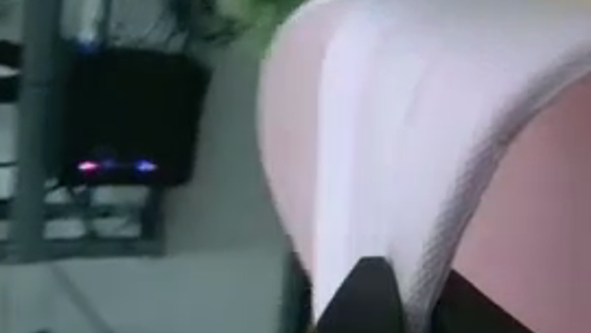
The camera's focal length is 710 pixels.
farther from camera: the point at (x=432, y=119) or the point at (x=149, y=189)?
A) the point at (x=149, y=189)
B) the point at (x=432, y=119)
A)
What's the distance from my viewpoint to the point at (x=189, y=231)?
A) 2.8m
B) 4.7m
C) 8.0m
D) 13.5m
A)
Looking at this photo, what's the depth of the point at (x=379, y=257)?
0.1m
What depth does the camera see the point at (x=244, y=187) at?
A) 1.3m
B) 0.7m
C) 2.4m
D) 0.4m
C)
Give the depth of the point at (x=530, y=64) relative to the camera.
0.1m
